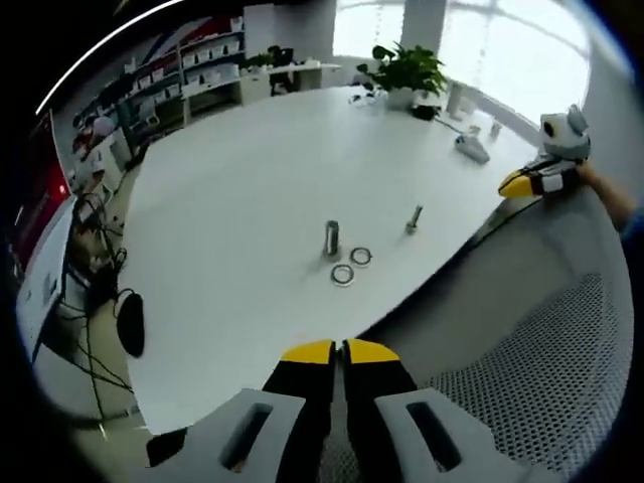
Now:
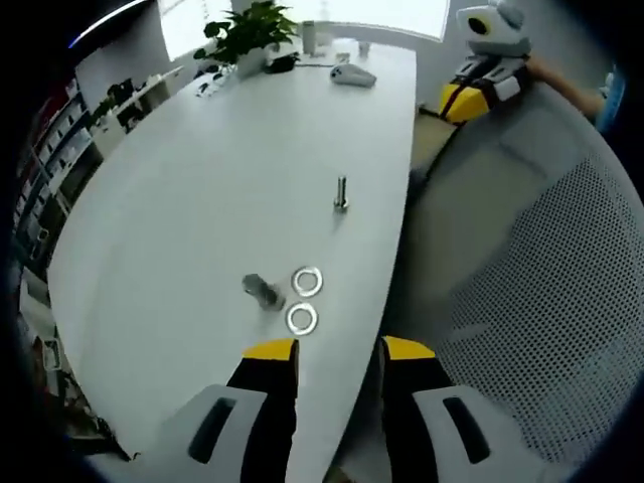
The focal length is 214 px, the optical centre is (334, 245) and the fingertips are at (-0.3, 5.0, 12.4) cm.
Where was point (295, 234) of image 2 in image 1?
[371, 228]
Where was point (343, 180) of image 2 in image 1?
[420, 209]
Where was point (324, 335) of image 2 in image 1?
[351, 293]
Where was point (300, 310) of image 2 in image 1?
[346, 270]
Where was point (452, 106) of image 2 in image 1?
[507, 185]
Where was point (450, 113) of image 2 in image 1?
[503, 190]
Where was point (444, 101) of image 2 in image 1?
[504, 182]
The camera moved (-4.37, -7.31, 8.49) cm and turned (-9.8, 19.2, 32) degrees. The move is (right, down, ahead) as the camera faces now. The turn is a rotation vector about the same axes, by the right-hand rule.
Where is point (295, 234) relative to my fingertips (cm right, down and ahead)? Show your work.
Match in image 1: (371, 228)
Lens distortion: small
With the camera's turn undone = (371, 228) rotated by (9.8, -19.2, -32) degrees = (276, 194)
Shift in y = 194 - 234 = -40 px
Pixels from centre = 194 - 245 = -51 px
Depth = (focal length * move down - pixels from centre * move ahead) / shift = (214 * (-7.31) - (-51) * 8.49) / (-40) = (-1564.34 - (-432.99)) / (-40) = -1131.35 / (-40) = 28.3 cm
Right of the camera = (x - centre x) * depth / focal length = (295 - 334) * 28.3 / 214 = -5.2 cm
Down from the camera = (y - centre y) * depth / focal length = (234 - 245) * 28.3 / 214 = -1.5 cm
Offset = (right, down, depth) - fingertips = (-5.2, -1.5, 28.3) - (-0.3, 5.0, 12.4) = (-4.9, -6.5, 15.9) cm
Between the fingers? no
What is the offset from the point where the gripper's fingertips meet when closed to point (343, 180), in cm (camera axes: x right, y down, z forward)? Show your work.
Match in image 1: (420, 209)
Lens distortion: too large to triangulate
Depth ~ 24.3 cm
Right of the camera ~ 1.1 cm
Down from the camera ~ -7.6 cm
Offset = (right, down, depth) - fingertips = (1.1, -7.6, 24.3) - (-0.3, 5.0, 12.4) = (1.4, -12.6, 11.9) cm
Between the fingers? no
